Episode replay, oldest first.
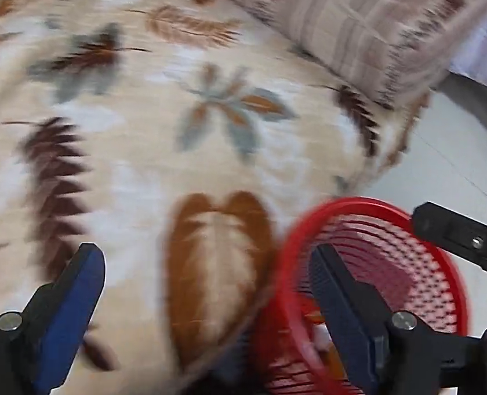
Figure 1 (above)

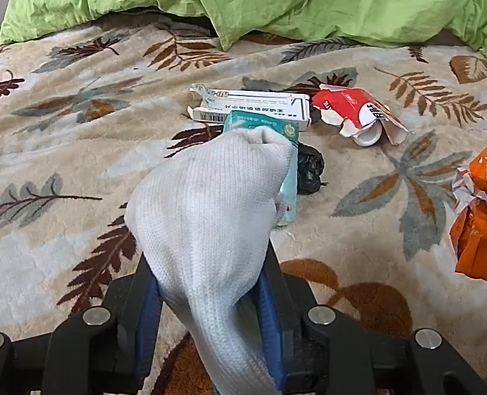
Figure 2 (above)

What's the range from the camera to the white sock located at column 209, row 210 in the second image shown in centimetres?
9.6 centimetres
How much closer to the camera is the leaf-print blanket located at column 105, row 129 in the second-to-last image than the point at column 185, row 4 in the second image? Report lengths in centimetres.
15.0 centimetres
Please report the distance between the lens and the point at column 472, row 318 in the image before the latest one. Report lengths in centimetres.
84.1 centimetres
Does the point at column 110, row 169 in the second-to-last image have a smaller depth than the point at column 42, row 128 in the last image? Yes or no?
yes
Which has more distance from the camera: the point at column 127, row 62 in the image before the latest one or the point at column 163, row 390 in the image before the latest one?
the point at column 127, row 62 in the image before the latest one
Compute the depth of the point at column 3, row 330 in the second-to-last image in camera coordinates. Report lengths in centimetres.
6.8 centimetres
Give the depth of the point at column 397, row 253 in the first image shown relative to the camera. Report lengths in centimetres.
36.7 centimetres
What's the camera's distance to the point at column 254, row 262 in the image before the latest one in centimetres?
29.2 centimetres
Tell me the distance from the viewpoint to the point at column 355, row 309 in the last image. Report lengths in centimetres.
19.6 centimetres
